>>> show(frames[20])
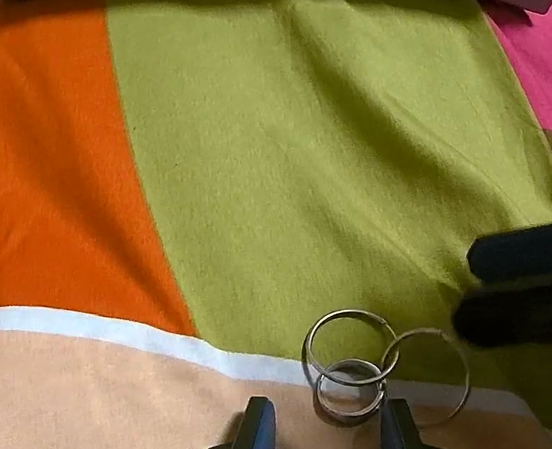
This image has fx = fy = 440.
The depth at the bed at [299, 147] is 16.3 cm.
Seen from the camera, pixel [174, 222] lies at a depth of 13.8 cm.
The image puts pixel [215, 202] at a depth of 14.4 cm.
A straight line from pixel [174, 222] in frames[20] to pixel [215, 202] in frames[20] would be 1.5 cm long.
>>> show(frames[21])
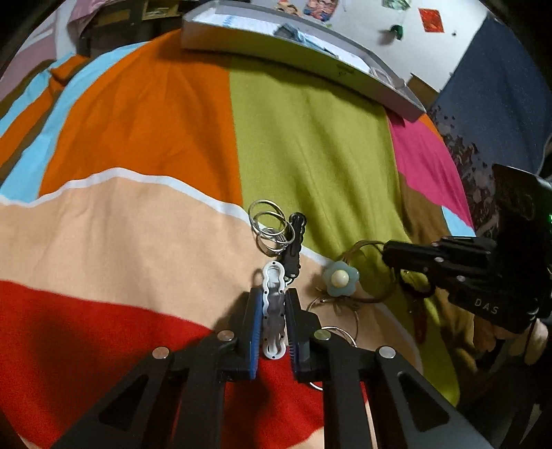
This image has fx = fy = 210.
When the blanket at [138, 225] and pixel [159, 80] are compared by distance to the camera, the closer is the blanket at [138, 225].
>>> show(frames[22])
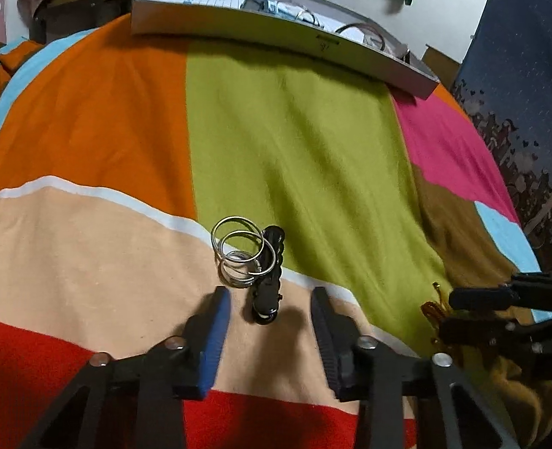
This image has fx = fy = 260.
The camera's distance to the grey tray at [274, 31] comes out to 18.3 cm.
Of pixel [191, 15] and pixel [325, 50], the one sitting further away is pixel [325, 50].
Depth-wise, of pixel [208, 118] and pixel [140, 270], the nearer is pixel [140, 270].
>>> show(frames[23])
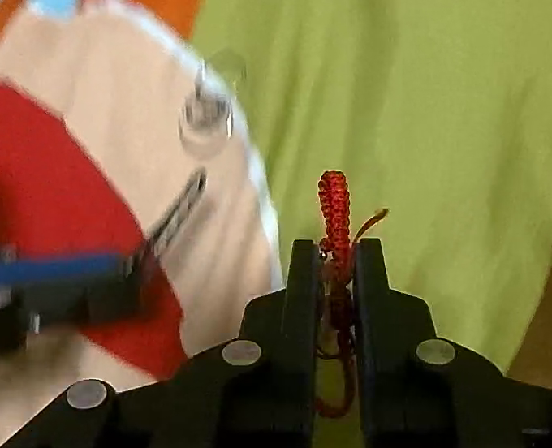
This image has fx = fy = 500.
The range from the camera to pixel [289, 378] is 7.7 cm.
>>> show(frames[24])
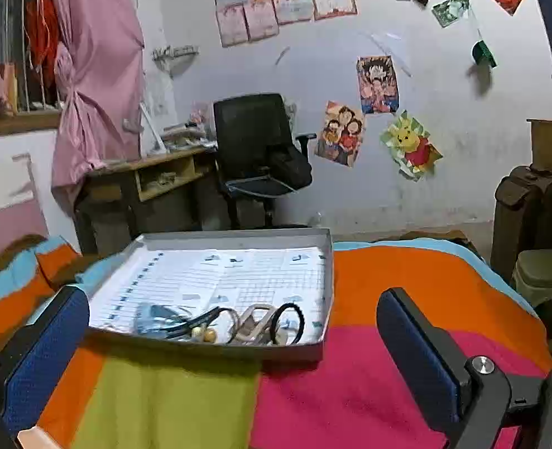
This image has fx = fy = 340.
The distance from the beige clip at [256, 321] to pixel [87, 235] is 126.0 cm.
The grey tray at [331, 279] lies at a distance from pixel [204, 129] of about 192.4 cm.
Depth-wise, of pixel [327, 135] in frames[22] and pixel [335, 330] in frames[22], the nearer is pixel [335, 330] in frames[22].
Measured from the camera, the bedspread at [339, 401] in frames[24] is 32.6 cm away.
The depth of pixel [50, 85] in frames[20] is 15.7 cm.
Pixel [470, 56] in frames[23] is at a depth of 17.2 cm.
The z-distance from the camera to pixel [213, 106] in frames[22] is 16.9 cm.
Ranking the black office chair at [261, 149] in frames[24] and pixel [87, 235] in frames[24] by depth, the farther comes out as the black office chair at [261, 149] in frames[24].
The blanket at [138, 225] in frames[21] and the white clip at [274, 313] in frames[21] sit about 9.0 cm from each other.
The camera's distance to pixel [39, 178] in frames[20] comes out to 13.8 cm.
